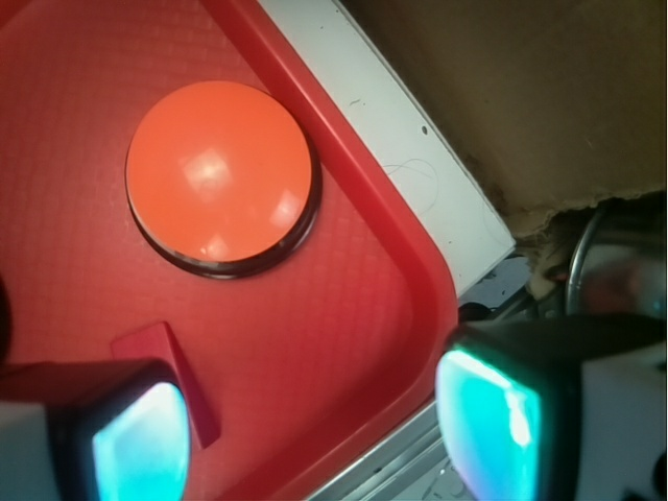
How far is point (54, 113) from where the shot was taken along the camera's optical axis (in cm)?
15.6

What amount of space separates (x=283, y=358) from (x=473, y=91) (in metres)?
0.160

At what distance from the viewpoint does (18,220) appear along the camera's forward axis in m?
0.154

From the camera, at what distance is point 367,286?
17.6cm

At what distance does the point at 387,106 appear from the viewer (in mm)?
178

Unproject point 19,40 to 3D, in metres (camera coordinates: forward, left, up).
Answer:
(0.152, 0.152, 0.110)

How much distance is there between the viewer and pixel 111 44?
0.521 ft

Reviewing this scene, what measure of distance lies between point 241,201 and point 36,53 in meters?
0.138

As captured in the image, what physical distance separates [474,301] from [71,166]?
21.7 cm

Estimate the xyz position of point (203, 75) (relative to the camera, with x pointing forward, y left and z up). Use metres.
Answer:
(0.165, 0.056, 0.089)

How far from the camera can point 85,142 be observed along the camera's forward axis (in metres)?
0.158

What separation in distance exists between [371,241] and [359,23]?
0.401 feet

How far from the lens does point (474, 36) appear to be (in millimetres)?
143

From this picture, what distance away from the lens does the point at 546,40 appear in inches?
4.79

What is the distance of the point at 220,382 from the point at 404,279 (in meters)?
0.105

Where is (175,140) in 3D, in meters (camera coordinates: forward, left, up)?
(0.134, 0.056, 0.046)

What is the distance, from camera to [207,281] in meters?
0.165

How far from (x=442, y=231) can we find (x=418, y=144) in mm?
48
